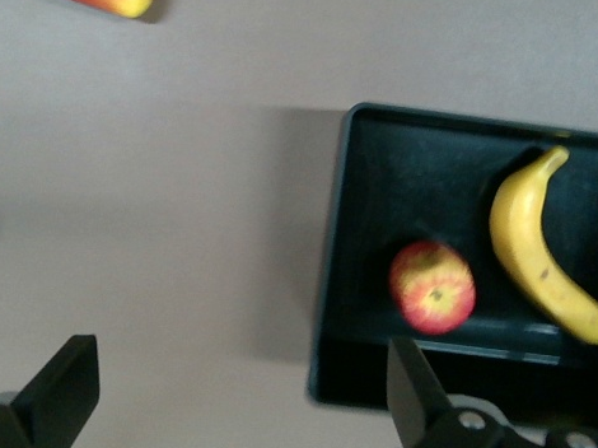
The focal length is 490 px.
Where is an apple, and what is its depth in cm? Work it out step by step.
Pixel: (434, 288)
Endpoints: (410, 243), (455, 327)
Span in pixels = sqrt((455 - 410)^2 + (327 - 243)^2) = 95 px
Actual span ≈ 7.8 cm
Depth = focal length * actual span / span in pixels = 490 * 7.8 / 95 = 40.2 cm
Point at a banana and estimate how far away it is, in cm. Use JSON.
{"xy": [537, 255], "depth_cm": 43.0}
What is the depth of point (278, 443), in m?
0.512
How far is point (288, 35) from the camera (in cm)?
43.8
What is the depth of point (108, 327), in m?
0.494
